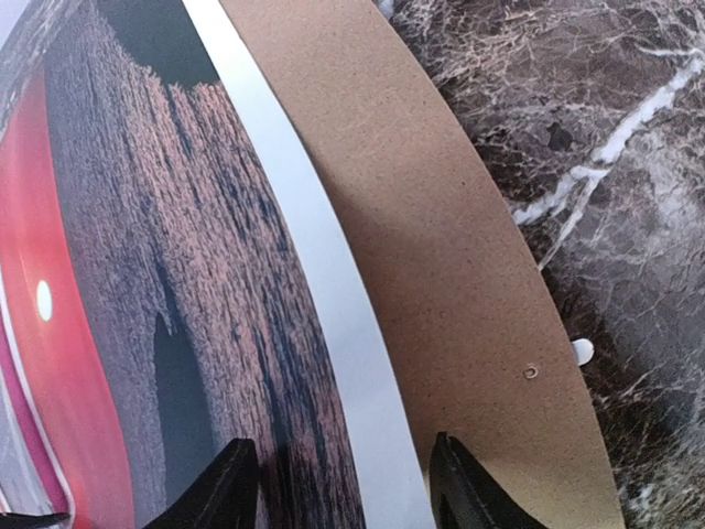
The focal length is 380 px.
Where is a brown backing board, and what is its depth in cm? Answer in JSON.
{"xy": [468, 316], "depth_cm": 9.8}
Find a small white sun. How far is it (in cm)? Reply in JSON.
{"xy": [45, 303], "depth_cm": 18.6}
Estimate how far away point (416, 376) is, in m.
0.103
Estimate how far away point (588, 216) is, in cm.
9.0
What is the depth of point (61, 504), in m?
0.177
